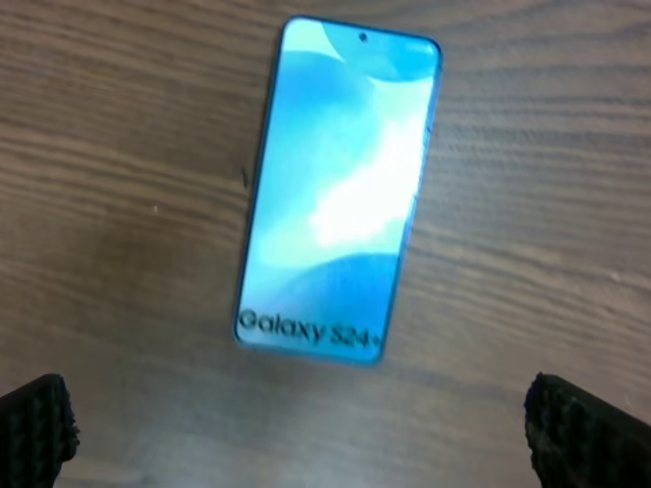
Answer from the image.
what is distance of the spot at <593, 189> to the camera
8.9 inches
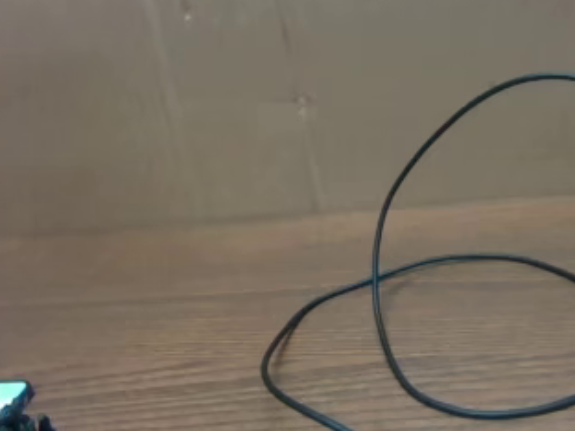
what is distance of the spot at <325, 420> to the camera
13.7 inches
